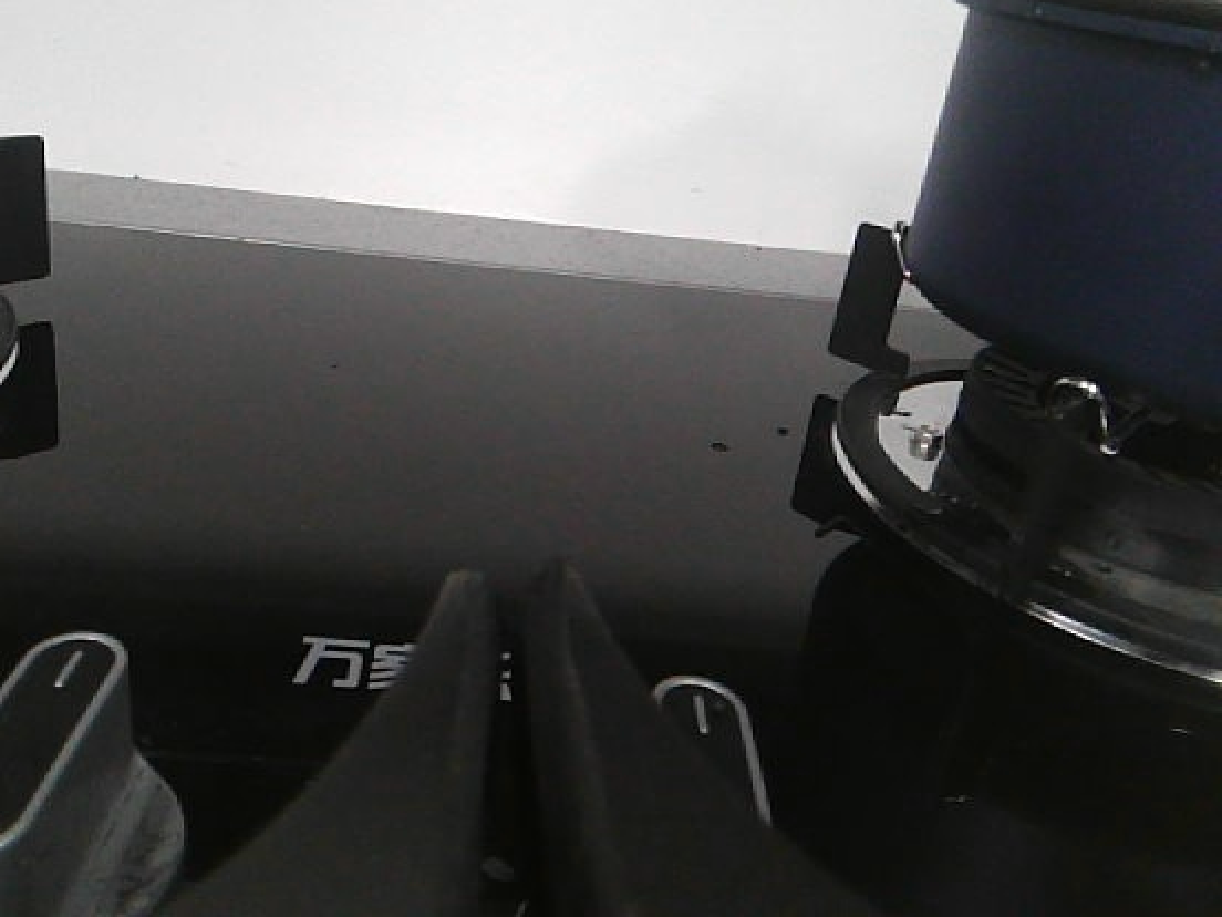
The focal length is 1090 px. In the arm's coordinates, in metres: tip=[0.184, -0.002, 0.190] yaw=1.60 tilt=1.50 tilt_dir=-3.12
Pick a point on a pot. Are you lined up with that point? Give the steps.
Pot: pixel (1090, 187)
Where the gripper would land if it went straight down: below the picture
Offset right in the picture ≈ 0.134 m
Offset up in the picture ≈ 0.152 m
Picture right, in the arm's axes = (cos(yaw), sin(yaw)) = (cos(1.60), sin(1.60)) = (-0.029, 1.000)
Picture up, in the arm's axes = (-sin(yaw), cos(yaw)) = (-1.000, -0.029)
Move = offset right × picture right + offset up × picture up = 0.134 × (-0.029, 1.000) + 0.152 × (-1.000, -0.029) = (-0.156, 0.130) m
Goal = tip + move = (0.184, -0.002) + (-0.156, 0.130) = (0.028, 0.128) m
Distance to move = √((-0.156)² + 0.130²) = 0.203 m
Lined up (within 0.02 m)? 0.203 ≥ 0.02, so no
